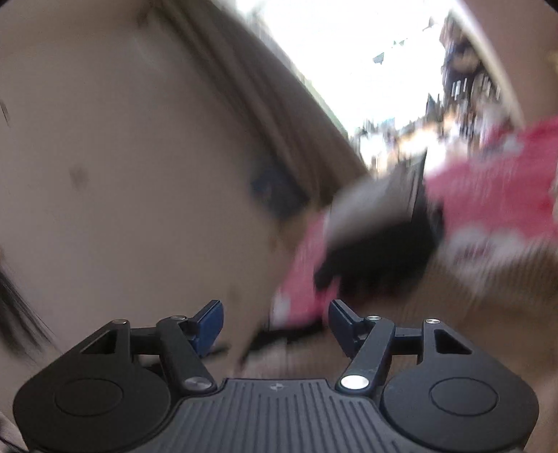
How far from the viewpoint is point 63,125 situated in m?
0.990

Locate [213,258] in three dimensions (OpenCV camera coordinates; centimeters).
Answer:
(-36.9, 17.6, 147.1)

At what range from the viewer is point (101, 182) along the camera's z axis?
1113 millimetres

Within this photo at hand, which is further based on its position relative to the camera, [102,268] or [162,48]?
[162,48]

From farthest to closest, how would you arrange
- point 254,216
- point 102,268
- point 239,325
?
point 254,216 > point 239,325 > point 102,268

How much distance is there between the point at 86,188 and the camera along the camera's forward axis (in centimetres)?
104.5

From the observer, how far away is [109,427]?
35 mm

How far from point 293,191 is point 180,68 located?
4.116 ft

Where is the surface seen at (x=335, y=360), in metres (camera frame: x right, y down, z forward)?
(0.106, 0.248, 0.448)

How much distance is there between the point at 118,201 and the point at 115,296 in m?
0.464

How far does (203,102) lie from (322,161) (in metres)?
0.944

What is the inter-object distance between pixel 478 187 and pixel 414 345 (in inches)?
26.80

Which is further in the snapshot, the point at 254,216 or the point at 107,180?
the point at 254,216

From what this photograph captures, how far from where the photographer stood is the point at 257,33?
138.7 cm

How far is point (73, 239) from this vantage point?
94.7cm

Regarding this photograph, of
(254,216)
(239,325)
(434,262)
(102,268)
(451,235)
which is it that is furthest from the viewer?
(254,216)

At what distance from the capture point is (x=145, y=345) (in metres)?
0.073

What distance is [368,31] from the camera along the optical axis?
7.640 ft

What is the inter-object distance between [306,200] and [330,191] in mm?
185

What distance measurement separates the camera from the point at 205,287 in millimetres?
1382

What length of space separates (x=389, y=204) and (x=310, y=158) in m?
1.397

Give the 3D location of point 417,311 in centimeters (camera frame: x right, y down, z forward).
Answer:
(24.6, 14.7, 41.1)

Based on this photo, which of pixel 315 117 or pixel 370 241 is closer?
pixel 370 241
